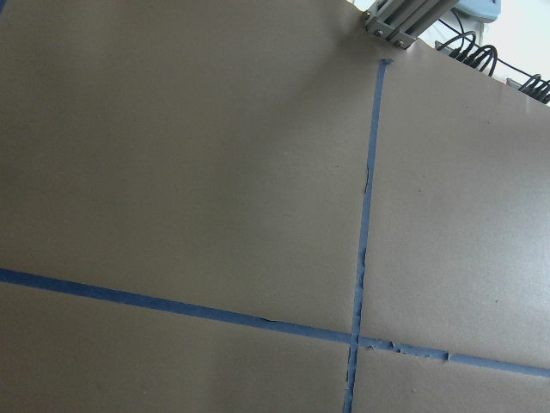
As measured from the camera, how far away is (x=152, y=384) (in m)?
0.332

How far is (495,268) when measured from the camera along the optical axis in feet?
1.664

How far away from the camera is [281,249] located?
0.401m

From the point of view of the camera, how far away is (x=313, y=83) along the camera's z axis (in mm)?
459

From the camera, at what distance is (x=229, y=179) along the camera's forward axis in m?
0.395

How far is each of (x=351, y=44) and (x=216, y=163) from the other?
242mm

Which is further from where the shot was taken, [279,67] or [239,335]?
[279,67]

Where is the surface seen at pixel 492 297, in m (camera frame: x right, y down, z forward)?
(0.270, 0.110, 0.495)

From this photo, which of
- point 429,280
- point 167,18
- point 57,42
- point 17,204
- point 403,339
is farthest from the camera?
point 429,280

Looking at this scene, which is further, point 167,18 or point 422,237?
point 422,237

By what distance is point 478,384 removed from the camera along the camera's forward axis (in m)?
0.459

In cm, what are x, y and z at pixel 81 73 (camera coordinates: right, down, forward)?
(-17.6, -12.3, 36.2)

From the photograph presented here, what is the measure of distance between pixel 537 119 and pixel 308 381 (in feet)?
1.718

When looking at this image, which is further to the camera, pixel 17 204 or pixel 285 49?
pixel 285 49

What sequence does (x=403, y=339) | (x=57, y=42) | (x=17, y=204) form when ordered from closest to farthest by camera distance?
(x=17, y=204) → (x=57, y=42) → (x=403, y=339)

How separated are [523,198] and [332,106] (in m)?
0.313

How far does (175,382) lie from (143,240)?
12.4 cm

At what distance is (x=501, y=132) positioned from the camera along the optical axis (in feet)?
1.857

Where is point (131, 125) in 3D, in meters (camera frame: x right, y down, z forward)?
(-0.133, -0.077, 0.370)

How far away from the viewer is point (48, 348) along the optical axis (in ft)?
1.015

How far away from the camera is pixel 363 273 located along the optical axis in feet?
1.415

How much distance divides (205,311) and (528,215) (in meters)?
0.462

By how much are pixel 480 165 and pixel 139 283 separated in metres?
0.453
